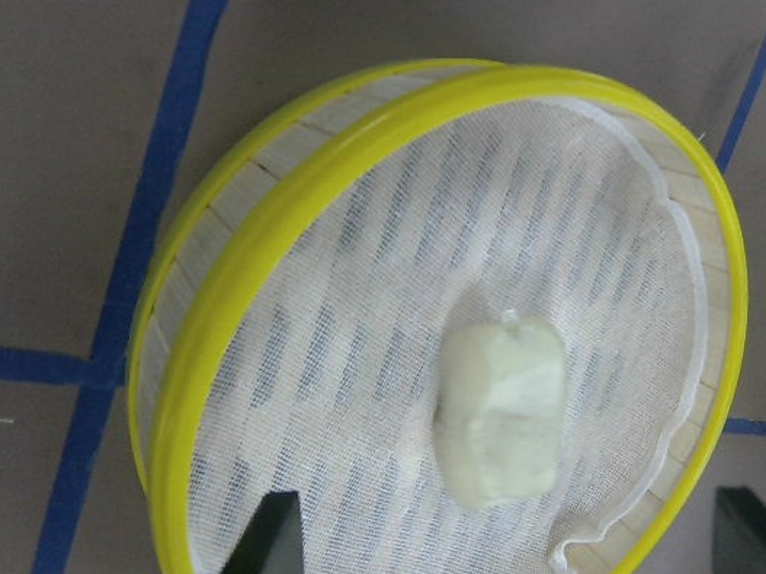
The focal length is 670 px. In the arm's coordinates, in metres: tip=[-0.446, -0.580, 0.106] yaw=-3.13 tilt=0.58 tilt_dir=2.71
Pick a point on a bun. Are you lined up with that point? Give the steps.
Bun: pixel (496, 407)
Going straight down, the gripper lands at: (368, 370)
Gap right in the picture: about 0.053 m
Gap up in the picture: about -0.032 m
Picture right, in the arm's axes = (cos(yaw), sin(yaw)) = (cos(-3.13), sin(-3.13)) = (-1.000, -0.012)
Picture up, in the arm's axes = (-sin(yaw), cos(yaw)) = (0.012, -1.000)
Move = gap right * picture right + gap up * picture up = 0.053 * (-1.000, -0.012) + (-0.032) * (0.012, -1.000) = (-0.053, 0.031) m
Goal = tip + move = (-0.446, -0.580) + (-0.053, 0.031) = (-0.499, -0.549) m
Distance to move = sqrt((-0.053)^2 + 0.031^2) = 0.061 m
Lined up (within 0.02 m)? 0.061 >= 0.02, so no
